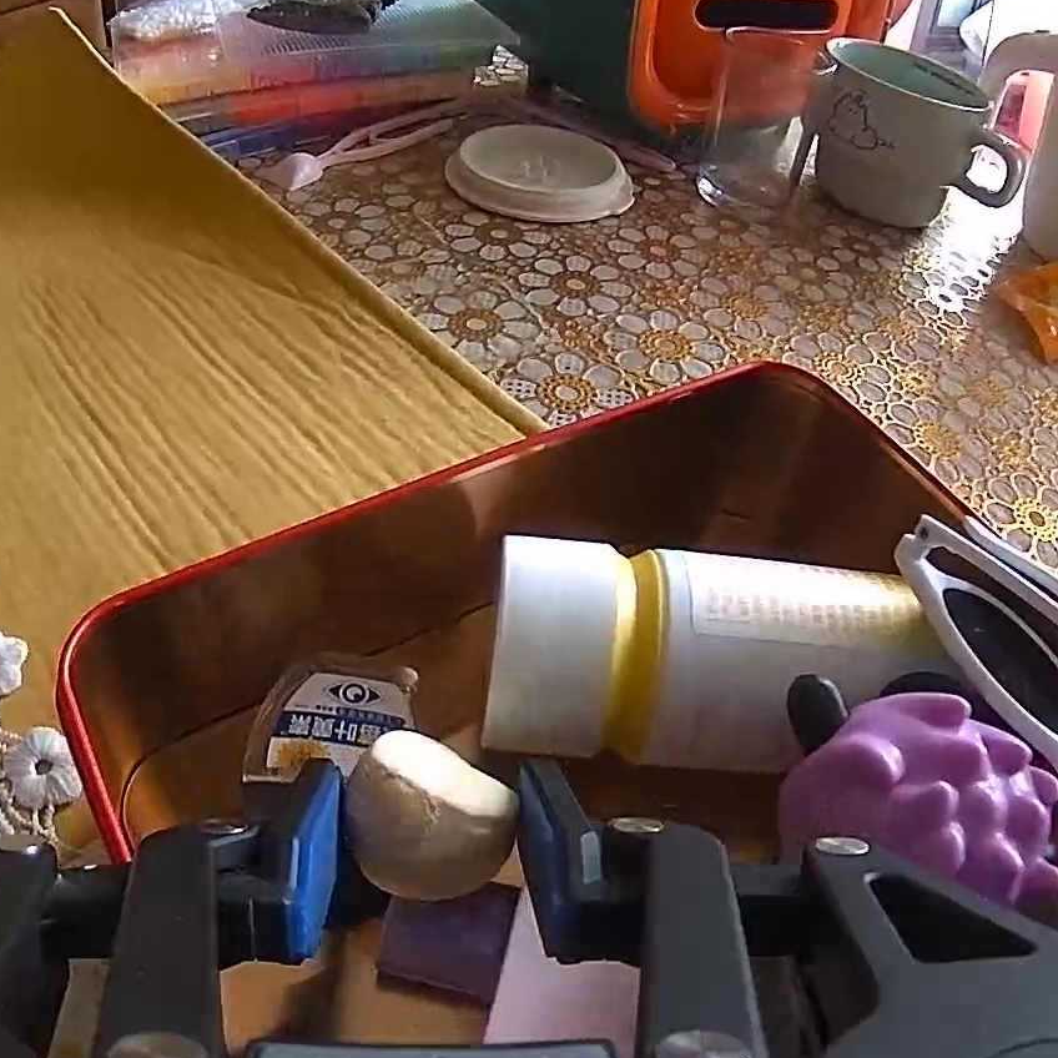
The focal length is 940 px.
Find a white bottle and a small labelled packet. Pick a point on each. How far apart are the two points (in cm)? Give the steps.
White bottle: at (703, 650), depth ≈ 16.7 cm
Small labelled packet: at (334, 713), depth ≈ 18.6 cm
Difference in the image plane ≈ 7.1 cm
Depth difference = 18.6 − 16.7 = 1.9 cm
Total distance = √(difference in the image plane² + depth difference²) = √(7.1² + 1.9²) = 7.3 cm
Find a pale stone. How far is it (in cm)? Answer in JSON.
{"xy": [428, 812], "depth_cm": 13.5}
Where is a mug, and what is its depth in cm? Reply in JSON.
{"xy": [902, 126], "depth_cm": 35.1}
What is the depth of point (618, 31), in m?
0.368
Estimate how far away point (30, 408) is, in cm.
28.6
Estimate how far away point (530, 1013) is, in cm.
14.7
